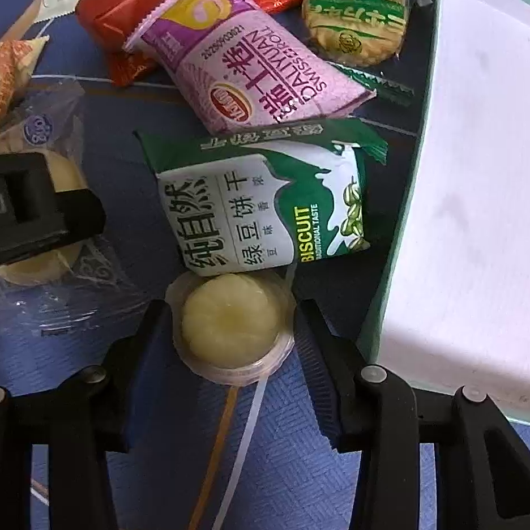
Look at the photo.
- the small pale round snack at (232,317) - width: 3.3 centimeters
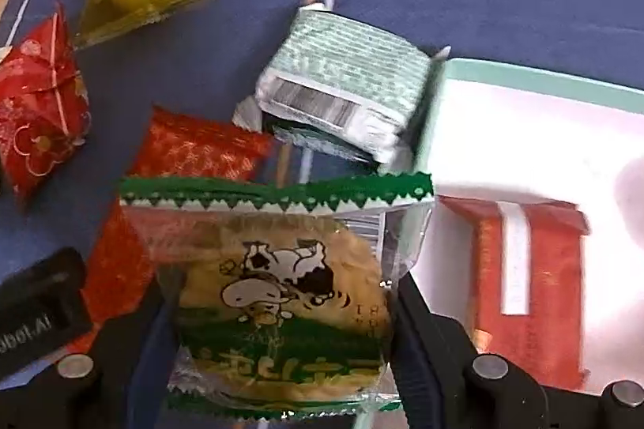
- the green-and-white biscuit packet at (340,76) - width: 6.0 centimeters
